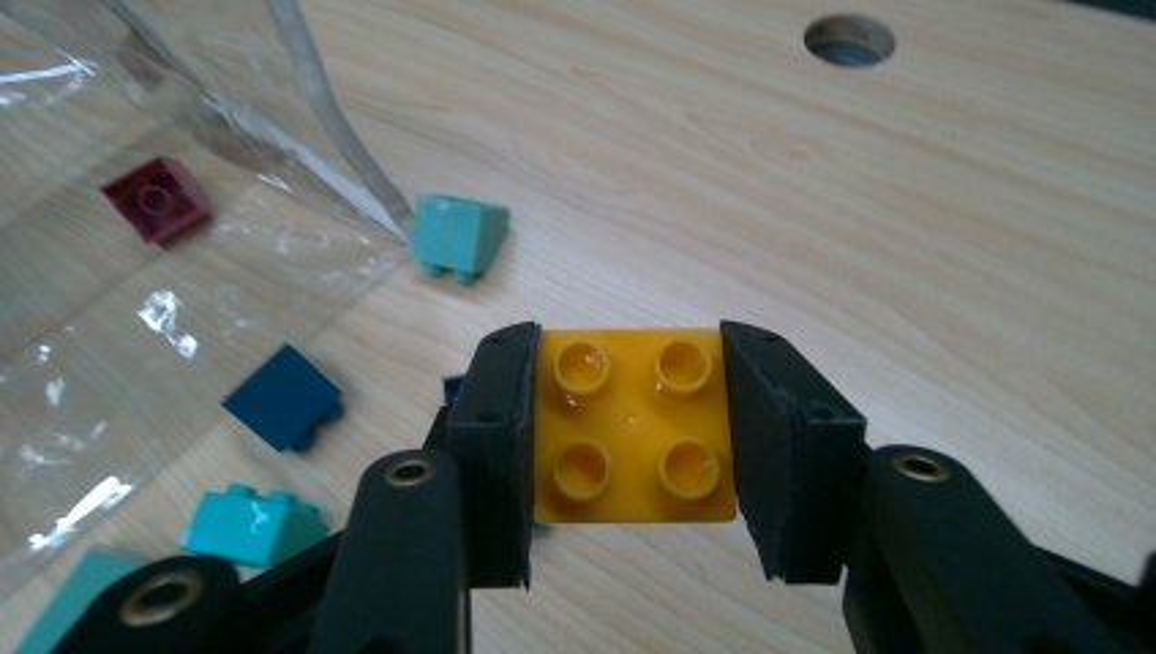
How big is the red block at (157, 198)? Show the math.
Actual size: about 3.3 cm
Edge pixels: (140, 168), (176, 232)
Size in pixels = sqrt((176 - 140)^2 + (232 - 168)^2) = 73 px
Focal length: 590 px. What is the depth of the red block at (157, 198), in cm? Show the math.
Depth = focal length * actual size / size in pixels = 590 * 3.3 / 73 = 26.7 cm
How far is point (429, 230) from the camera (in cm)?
25.8
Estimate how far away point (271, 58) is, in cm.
21.3
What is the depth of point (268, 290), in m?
0.276
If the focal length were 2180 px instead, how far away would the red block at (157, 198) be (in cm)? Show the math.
Depth = focal length * actual size / size in pixels = 2180 * 3.3 / 73 = 98.5 cm
